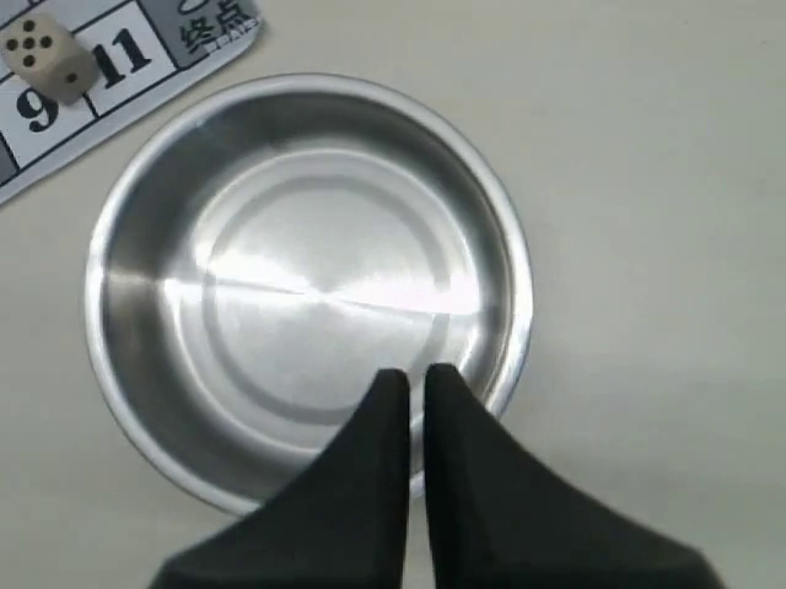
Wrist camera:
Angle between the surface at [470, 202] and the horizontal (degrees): 75
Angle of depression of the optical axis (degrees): 85
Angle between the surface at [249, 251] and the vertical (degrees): 86
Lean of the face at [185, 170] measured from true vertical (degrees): 14
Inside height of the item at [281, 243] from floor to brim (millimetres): 44
